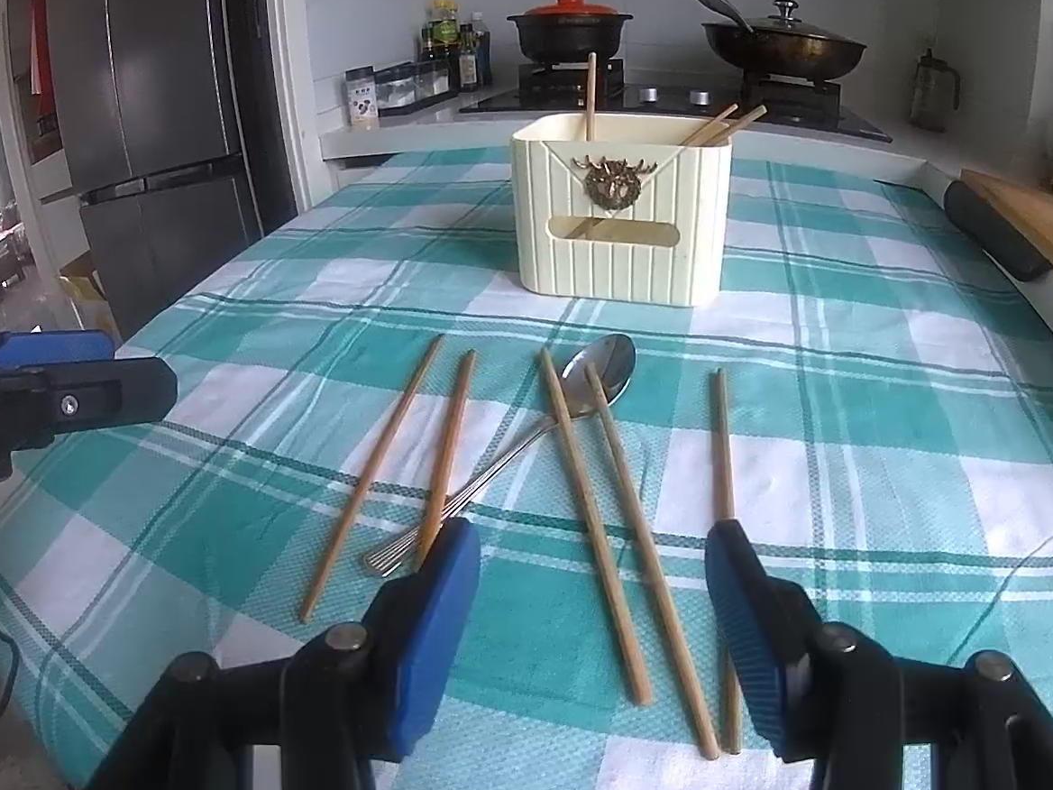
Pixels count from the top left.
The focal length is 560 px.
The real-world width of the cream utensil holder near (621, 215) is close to 16 centimeters.
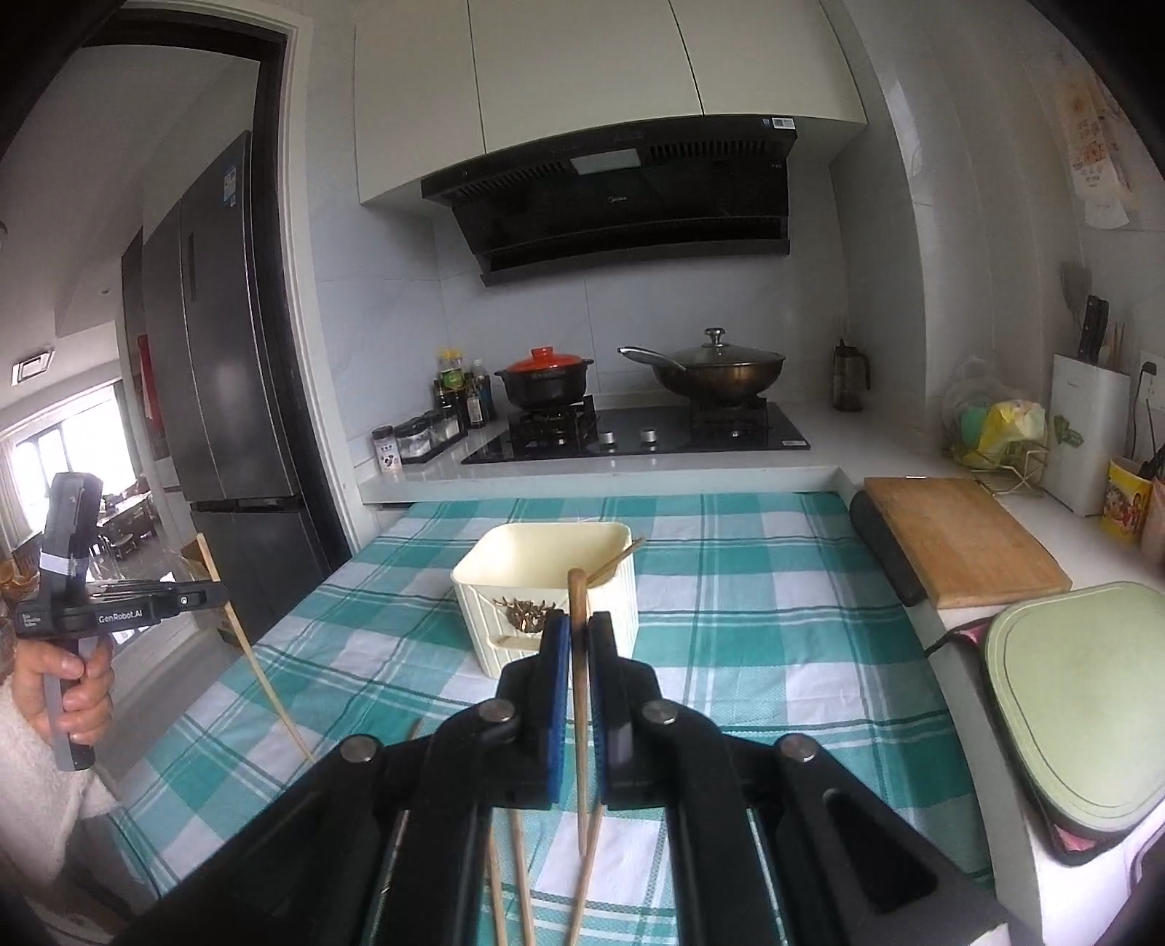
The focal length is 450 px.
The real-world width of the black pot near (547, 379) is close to 21 centimeters.
